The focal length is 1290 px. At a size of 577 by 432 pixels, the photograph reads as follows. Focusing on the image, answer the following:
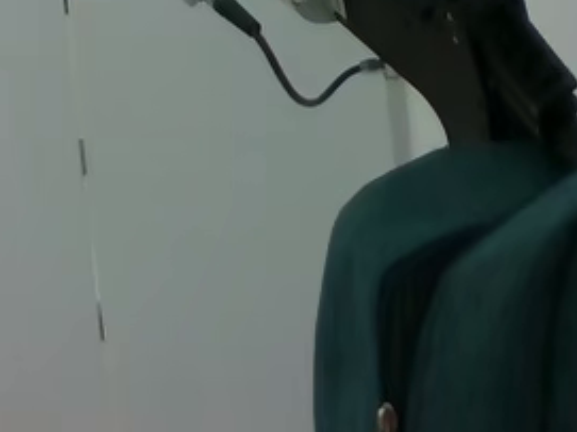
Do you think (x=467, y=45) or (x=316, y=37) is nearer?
(x=467, y=45)

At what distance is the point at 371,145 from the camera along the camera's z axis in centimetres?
142.4

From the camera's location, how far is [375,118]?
1420mm

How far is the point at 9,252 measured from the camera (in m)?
1.417

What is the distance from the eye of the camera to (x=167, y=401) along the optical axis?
1.455 metres

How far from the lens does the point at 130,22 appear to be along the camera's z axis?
1.386 metres

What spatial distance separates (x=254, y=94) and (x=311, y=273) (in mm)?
211

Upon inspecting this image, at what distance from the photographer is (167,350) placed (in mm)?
1446

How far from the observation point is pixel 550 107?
17.64 inches

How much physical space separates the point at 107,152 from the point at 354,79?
0.929ft

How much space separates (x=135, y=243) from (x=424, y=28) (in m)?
0.966

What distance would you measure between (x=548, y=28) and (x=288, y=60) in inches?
16.28

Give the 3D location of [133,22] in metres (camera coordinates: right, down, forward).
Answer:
(-0.168, -0.210, 1.386)

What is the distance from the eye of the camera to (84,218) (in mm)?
1417

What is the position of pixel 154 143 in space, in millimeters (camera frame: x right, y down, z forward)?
(-147, -80, 1409)

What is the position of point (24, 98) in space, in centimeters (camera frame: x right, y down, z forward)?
(-28.6, -12.7, 139.2)

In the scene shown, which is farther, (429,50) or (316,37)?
(316,37)

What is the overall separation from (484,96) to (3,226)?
102.3cm

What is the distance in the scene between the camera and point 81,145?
1.404 meters

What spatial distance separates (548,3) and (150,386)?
0.658 meters
